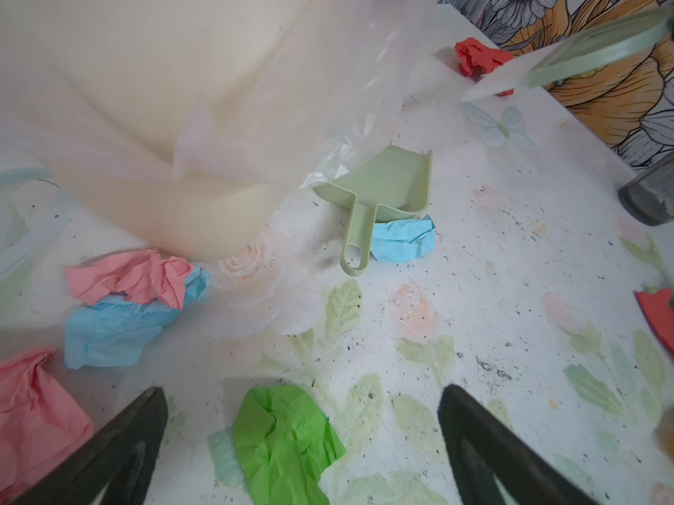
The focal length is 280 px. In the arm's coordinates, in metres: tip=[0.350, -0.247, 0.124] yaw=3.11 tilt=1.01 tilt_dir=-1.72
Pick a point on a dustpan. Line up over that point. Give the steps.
Dustpan: at (383, 192)
Spot straight below the gripper: (274, 415)
Error right in the image: about 0.107 m
Error up in the image: about 0.189 m
Image right, in the arm's axes = (cos(yaw), sin(yaw)) = (cos(3.11), sin(3.11)) = (-1.000, 0.032)
Image up, in the arm's axes = (-sin(yaw), cos(yaw)) = (-0.032, -1.000)
Move = error right * image right + error up * image up = 0.107 * (-1.000, 0.032) + 0.189 * (-0.032, -1.000) = (-0.113, -0.186) m
Target = tip + move = (0.350, -0.247) + (-0.113, -0.186) = (0.237, -0.433) m
Length of the move = sqrt((-0.113)^2 + (-0.186)^2) = 0.218 m
Lined up before moving (within 0.02 m)? 0.218 >= 0.02, so no
